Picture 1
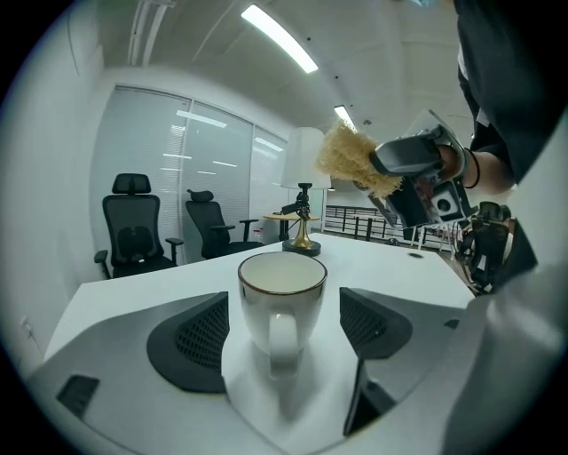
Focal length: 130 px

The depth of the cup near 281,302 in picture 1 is 82 mm.
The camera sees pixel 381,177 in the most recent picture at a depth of 103 mm.
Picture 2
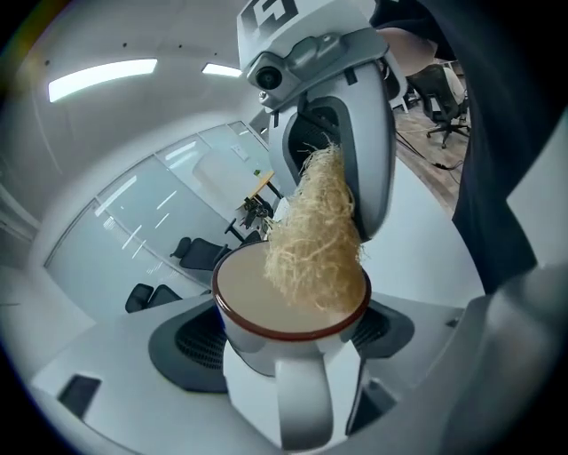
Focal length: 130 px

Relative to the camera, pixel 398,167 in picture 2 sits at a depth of 329 mm.
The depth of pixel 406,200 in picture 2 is 258 mm.
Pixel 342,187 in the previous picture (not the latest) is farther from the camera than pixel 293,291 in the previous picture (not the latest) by 5088 mm.
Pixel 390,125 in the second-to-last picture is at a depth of 2808 mm.
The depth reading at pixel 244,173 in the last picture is 377 mm.
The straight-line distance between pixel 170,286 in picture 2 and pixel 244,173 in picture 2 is 1857 mm.
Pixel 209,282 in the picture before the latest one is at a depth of 235 mm.
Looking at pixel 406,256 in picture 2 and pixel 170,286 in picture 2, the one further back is pixel 170,286 in picture 2.
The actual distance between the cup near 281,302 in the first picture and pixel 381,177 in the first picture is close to 132 mm.
